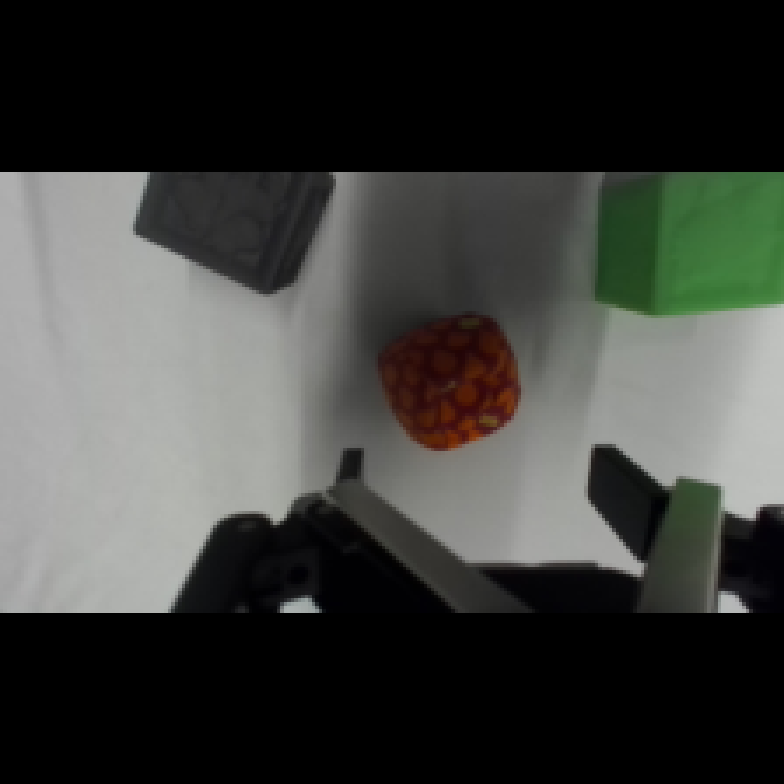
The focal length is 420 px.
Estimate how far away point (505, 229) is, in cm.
21.3
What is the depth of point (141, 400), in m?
0.236
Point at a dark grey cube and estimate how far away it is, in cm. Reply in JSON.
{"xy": [236, 218], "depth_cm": 16.2}
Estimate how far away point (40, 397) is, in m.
0.234
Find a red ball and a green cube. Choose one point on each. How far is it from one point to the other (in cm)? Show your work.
Red ball: pixel (453, 383), depth ≈ 18.8 cm
Green cube: pixel (691, 236), depth ≈ 17.0 cm
Gap in the image plane ≈ 11.0 cm
Depth gap = 18.8 − 17.0 = 1.8 cm
Straight-line distance = √(gap in the image plane² + depth gap²) = √(11.0² + 1.8²) = 11.1 cm
